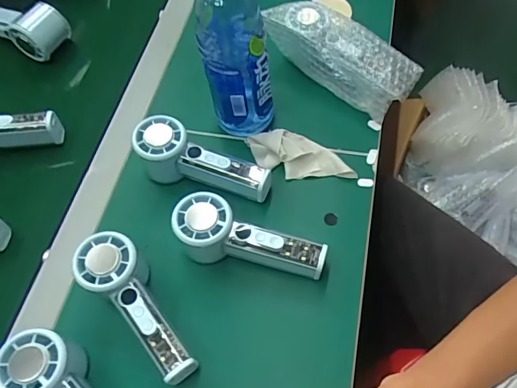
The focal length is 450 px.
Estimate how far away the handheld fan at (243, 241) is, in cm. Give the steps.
Edges: (172, 212), (319, 279)
Physical span: about 16.3 cm
Span in pixels = sqrt((319 - 172)^2 + (279 - 212)^2) = 162 px
Depth = focal length * physical span / span in pixels = 450 * 16.3 / 162 = 45.3 cm
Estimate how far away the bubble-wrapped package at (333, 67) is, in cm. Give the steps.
Edges: (271, 7), (403, 100)
Physical span: about 20.6 cm
Span in pixels = sqrt((403 - 271)^2 + (100 - 7)^2) = 161 px
Depth = focal length * physical span / span in pixels = 450 * 20.6 / 161 = 57.6 cm
